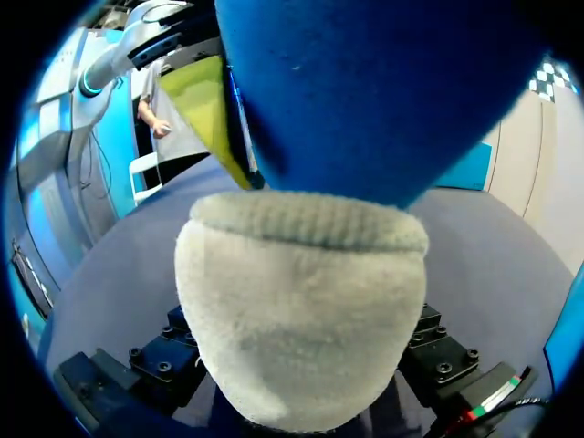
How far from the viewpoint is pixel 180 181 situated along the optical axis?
458 millimetres

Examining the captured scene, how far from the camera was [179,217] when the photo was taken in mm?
273

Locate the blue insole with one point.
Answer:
(365,91)

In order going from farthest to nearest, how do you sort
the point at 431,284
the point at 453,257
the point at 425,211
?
the point at 425,211
the point at 453,257
the point at 431,284

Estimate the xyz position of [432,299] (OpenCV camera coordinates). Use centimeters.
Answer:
(11.5, 6.8, 13.5)

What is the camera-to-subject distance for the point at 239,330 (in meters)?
0.036

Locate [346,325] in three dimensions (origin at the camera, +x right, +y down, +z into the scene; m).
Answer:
(0.009, 0.022, 0.037)

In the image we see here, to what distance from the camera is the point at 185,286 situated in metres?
0.040

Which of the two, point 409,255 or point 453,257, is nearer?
point 409,255

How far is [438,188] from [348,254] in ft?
1.485

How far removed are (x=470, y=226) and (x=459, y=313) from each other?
192 millimetres

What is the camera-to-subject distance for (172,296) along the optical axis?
0.142 meters

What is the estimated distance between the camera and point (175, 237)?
0.735 ft

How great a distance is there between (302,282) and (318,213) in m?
0.015

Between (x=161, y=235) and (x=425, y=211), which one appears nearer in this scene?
(x=161, y=235)

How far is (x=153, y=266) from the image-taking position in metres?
0.173

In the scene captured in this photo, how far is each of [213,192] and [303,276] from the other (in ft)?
1.227

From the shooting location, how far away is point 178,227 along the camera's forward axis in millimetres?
247
